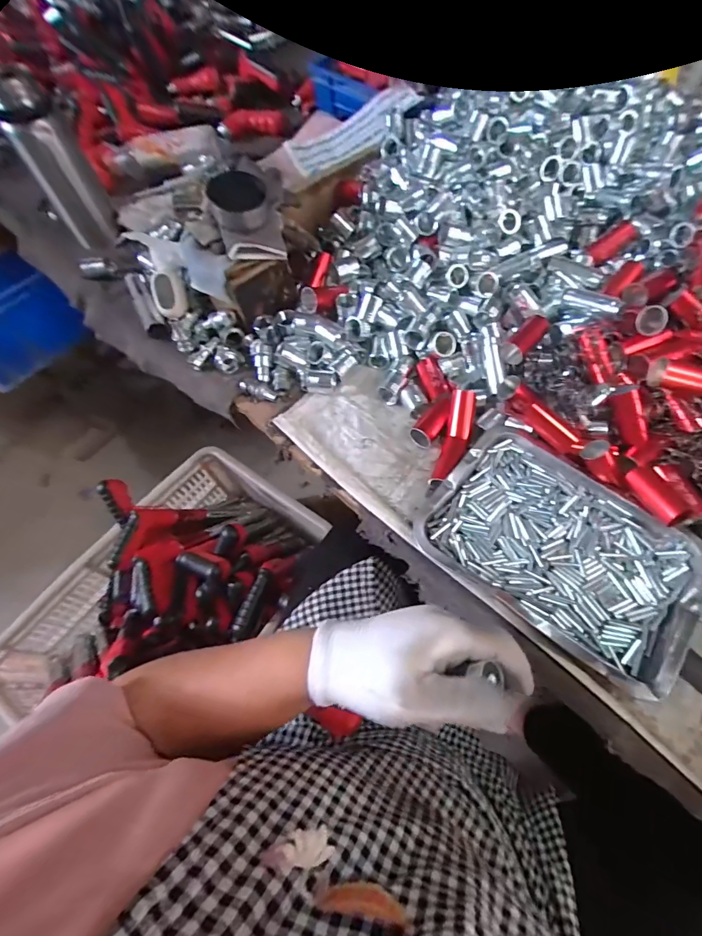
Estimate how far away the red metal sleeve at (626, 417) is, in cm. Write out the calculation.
Edges: (622, 385), (636, 449)
Actual size ≈ 7.2 cm
Apparent size = √((636 − 622)² + (449 − 385)²) = 66 px
Focal length ≈ 410 px
Depth = focal length × actual size ÷ apparent size = 410 × 7.2 ÷ 66 = 44.7 cm
